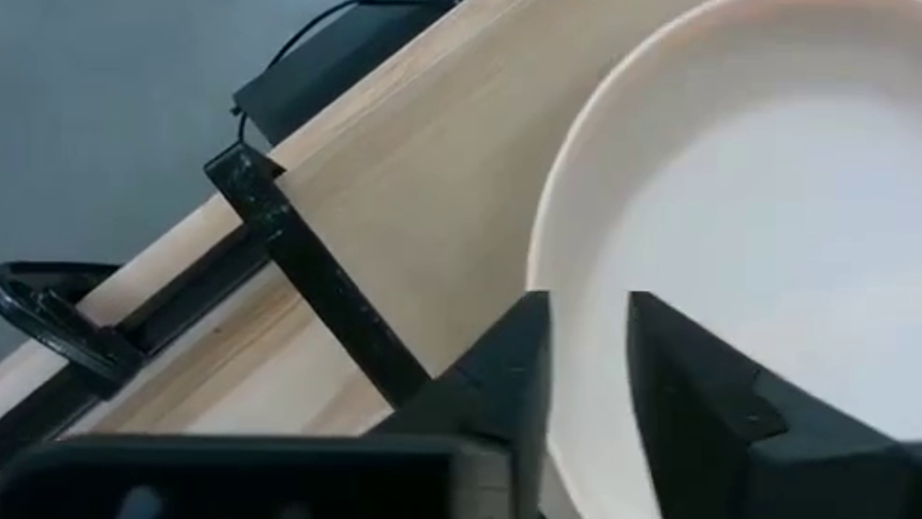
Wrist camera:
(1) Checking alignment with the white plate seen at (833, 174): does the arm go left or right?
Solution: The answer is right.
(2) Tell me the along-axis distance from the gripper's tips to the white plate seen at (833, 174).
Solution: Around 3.3 inches to go.
